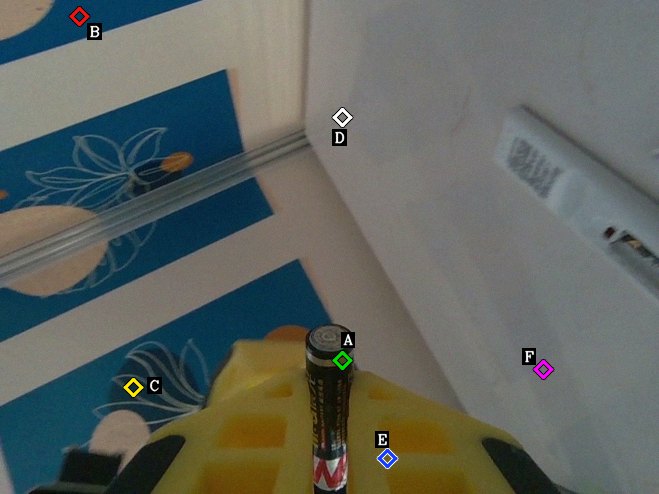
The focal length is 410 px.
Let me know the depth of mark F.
Around 43.0 cm.
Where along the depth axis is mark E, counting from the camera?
I'd estimate 5.8 cm.
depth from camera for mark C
Mark C sits about 73.7 cm away.
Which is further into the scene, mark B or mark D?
I think mark D.
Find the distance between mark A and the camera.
Roughly 8.0 cm from the viewpoint.
